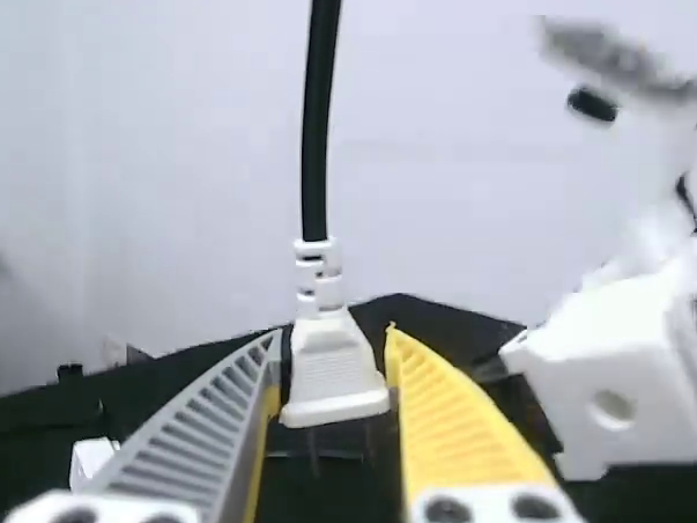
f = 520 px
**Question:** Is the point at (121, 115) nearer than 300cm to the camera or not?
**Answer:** yes

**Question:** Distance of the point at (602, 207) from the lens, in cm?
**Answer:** About 62.9cm from the camera.

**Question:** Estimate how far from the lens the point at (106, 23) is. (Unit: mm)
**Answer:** Roughly 1081mm from the viewpoint.

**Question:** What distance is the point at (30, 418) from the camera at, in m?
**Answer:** Approximately 0.403m.

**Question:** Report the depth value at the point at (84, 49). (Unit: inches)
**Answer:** It's roughly 44.5in from the lens.

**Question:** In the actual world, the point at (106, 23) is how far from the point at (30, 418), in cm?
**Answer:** Roughly 95.5cm in a straight line.

